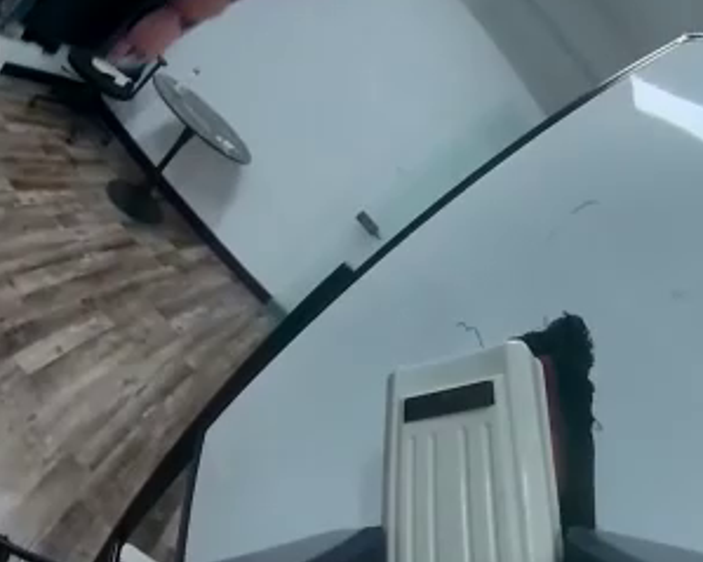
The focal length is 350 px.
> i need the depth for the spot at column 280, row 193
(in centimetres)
Roughly 260.7cm.
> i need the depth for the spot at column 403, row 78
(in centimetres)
Roughly 237.1cm.
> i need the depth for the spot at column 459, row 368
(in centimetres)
Roughly 10.2cm.
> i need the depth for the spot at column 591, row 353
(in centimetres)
Roughly 14.6cm.
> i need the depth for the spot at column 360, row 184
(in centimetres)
Roughly 253.1cm.
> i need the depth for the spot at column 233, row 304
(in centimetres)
Roughly 248.6cm.
